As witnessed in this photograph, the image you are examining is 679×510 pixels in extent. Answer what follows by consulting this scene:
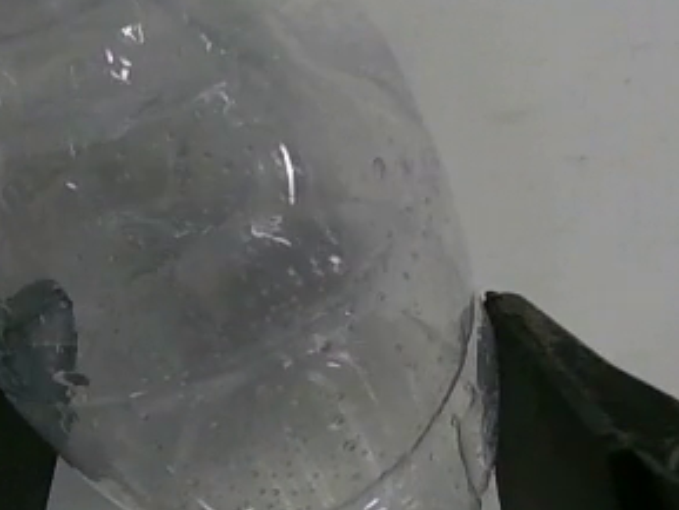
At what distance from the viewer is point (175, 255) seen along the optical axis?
4.97 inches

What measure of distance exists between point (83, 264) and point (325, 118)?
41 millimetres

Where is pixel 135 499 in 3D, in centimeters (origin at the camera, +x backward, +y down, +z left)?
(-14.1, 3.7, 3.1)

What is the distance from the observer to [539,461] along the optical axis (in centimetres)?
11.0

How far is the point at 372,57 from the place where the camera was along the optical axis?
157 millimetres

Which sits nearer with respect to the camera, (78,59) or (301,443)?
(78,59)

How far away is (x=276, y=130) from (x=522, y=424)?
0.168 ft

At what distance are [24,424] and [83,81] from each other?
46 mm

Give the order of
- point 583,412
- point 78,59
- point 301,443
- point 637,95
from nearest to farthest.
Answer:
point 583,412 → point 78,59 → point 301,443 → point 637,95

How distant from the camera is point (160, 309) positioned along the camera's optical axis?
0.13m

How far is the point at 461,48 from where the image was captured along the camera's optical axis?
17.0cm

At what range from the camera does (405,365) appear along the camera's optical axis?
0.15 meters

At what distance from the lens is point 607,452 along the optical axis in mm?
86

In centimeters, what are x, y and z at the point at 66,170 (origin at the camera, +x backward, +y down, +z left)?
(-12.0, -1.1, 3.6)

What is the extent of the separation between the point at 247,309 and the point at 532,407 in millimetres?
43

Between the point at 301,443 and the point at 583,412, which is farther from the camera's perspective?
the point at 301,443

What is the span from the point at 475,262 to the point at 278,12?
8.3 cm

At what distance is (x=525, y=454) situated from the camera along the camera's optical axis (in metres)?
0.12

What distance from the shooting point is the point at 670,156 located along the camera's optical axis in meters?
0.21

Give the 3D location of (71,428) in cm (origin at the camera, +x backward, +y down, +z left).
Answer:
(-13.2, 2.5, 3.8)

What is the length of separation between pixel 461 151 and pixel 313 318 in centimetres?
6.0

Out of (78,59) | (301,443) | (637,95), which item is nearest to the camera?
(78,59)
